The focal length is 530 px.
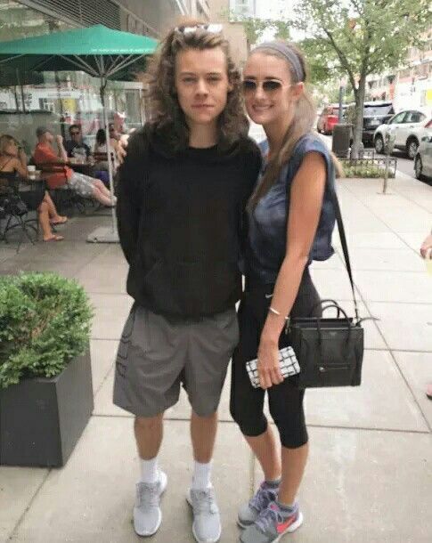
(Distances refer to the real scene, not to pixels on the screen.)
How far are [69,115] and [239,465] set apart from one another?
10.0m

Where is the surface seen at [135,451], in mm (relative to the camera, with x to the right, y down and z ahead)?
(-426, 959, 2812)

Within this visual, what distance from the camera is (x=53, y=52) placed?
616 cm

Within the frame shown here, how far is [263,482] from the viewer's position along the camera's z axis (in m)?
2.38

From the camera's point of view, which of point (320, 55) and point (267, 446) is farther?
point (320, 55)

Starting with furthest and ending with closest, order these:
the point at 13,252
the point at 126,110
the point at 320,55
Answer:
the point at 126,110 → the point at 320,55 → the point at 13,252

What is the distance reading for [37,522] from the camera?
2328mm

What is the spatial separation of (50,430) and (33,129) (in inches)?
315

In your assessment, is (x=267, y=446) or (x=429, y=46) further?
(x=429, y=46)

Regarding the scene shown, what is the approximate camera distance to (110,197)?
27.9ft

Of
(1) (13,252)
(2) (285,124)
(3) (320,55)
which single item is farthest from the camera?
(3) (320,55)

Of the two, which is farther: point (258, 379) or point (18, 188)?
point (18, 188)

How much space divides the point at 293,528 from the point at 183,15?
83.1 inches

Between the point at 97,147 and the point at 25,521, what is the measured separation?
29.4 feet

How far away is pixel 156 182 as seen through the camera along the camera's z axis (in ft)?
5.89

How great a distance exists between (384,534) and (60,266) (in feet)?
15.4

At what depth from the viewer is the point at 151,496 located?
2.29 metres

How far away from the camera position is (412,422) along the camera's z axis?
3.07m

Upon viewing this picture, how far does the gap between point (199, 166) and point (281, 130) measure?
30 cm

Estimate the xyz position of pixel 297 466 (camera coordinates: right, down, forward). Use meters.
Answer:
(0.32, 0.77, 2.09)

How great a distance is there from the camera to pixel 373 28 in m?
12.3

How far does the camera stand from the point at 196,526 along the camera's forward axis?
2.26m

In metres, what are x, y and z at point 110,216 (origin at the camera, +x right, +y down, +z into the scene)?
(-1.78, -0.93, 8.96)
